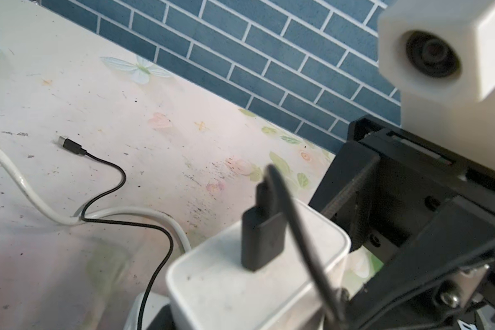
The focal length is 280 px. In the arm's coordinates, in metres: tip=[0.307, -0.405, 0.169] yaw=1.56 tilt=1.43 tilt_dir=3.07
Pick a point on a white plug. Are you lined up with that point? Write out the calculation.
White plug: pixel (231, 305)
Where the gripper would land if lowered straight down: below the picture
Gap right in the picture ≈ -0.013 m
Gap up in the picture ≈ -0.009 m, ignoring height (the point only appears above the landing spot because of the viewpoint)
Picture right, in the arm's axes = (cos(yaw), sin(yaw)) = (cos(1.56), sin(1.56)) = (0.011, 1.000)
Picture up, in the arm's axes = (-sin(yaw), cos(yaw)) = (-1.000, 0.011)
Move = gap right × picture right + gap up × picture up = -0.013 × (0.011, 1.000) + (-0.009) × (-1.000, 0.011) = (0.009, -0.013) m
New position = tip + move = (0.307, -0.405) + (0.009, -0.013) = (0.316, -0.418) m
Length of the move = √(0.009² + (-0.013)²) = 0.016 m
Lined up (within 0.02 m)? 0.016 < 0.02, so yes
